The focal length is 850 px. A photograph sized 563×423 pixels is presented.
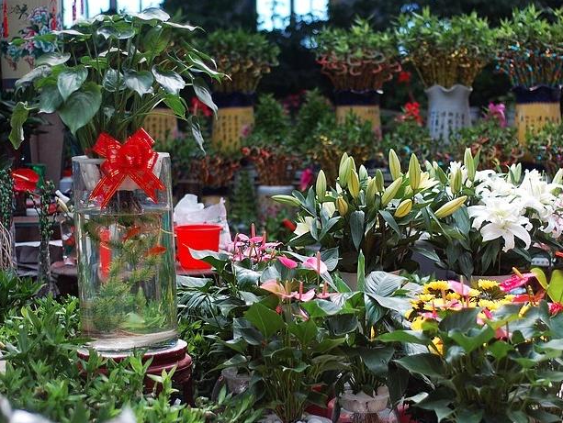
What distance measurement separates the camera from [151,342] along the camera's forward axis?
71.7 inches

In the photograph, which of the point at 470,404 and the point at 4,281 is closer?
the point at 470,404

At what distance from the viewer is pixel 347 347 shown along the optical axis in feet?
5.56

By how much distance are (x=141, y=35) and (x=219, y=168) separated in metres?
3.39

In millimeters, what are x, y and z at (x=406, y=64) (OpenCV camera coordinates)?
(807, -949, 5500)

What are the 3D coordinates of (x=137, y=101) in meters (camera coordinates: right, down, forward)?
(-0.31, -0.24, 1.86)

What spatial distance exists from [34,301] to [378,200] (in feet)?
3.31

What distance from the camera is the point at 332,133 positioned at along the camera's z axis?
4.94 m

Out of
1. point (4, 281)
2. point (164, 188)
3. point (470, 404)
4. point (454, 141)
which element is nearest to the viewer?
point (470, 404)

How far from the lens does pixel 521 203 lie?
243 cm

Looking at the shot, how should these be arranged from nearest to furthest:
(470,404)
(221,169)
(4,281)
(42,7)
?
(470,404)
(4,281)
(42,7)
(221,169)

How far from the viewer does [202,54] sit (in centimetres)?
194

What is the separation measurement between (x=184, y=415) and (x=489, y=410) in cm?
54

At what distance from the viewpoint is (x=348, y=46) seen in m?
4.95

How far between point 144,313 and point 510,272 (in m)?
1.23

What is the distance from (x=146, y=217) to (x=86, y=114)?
10.5 inches

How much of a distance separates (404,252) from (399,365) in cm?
84

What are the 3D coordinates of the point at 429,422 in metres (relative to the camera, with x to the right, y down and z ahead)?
(0.30, 0.43, 1.73)

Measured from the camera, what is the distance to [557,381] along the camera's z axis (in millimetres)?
1494

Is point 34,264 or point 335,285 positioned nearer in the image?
point 335,285

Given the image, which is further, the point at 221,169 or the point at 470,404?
the point at 221,169

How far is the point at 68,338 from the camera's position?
1.89m

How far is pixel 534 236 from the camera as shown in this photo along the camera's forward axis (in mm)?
2592
